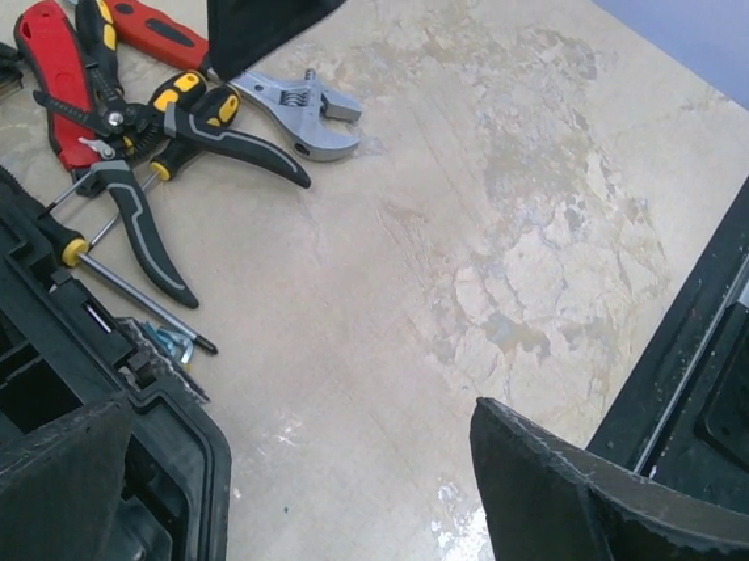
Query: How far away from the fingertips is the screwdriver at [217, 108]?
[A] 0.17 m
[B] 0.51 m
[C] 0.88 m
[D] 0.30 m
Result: D
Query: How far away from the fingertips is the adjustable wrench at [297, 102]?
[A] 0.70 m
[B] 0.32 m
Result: B
